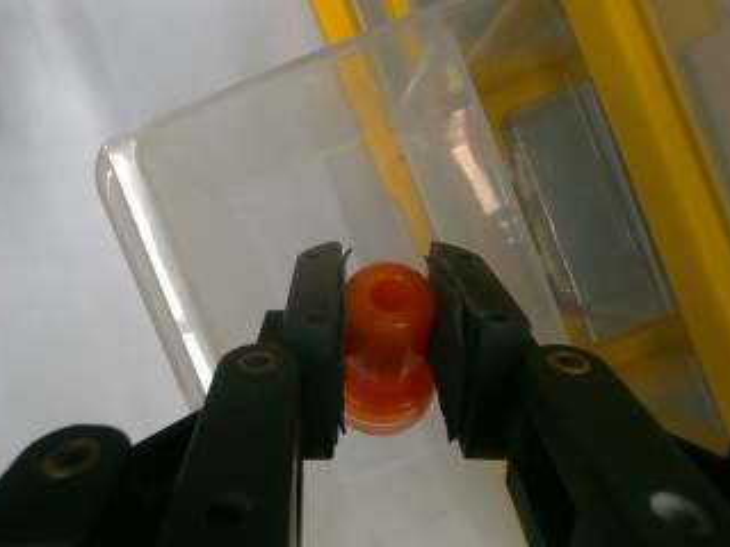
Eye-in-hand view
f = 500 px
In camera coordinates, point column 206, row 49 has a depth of 11.5 in.
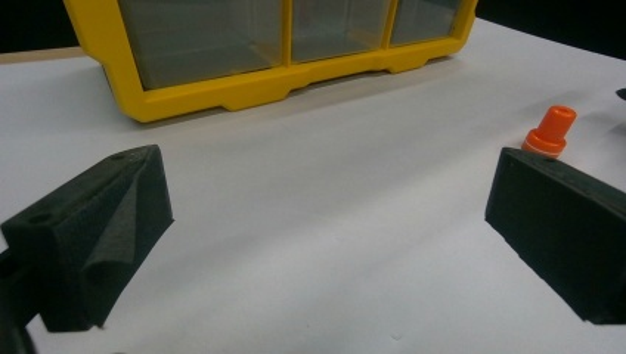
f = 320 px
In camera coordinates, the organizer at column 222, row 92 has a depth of 9.9 in.
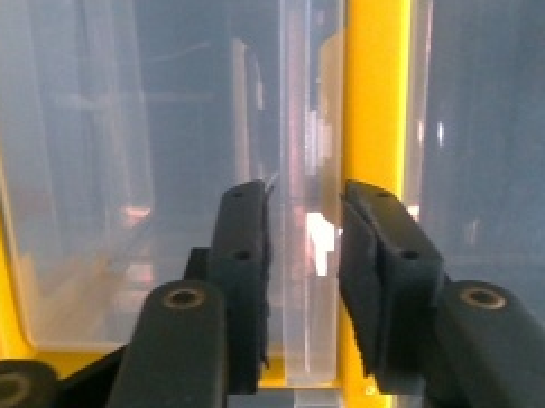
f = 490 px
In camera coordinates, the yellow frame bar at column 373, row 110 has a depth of 3.7 in.
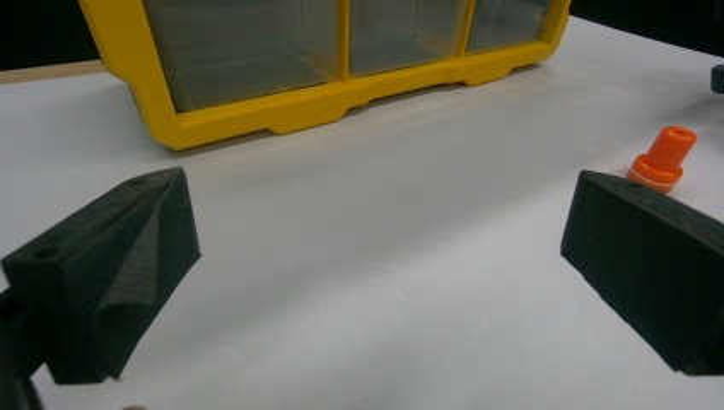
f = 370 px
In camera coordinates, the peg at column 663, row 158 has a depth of 9.0 in.
